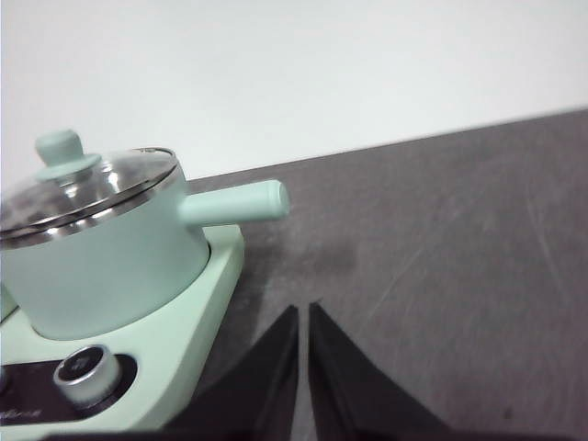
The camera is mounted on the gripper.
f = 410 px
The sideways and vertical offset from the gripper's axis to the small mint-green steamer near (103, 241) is 0.133 m to the left and 0.043 m down.
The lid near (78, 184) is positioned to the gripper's left.
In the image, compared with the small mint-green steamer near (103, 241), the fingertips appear lower.
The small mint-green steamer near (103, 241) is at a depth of 0.279 m.
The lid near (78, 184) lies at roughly 0.301 m from the camera.
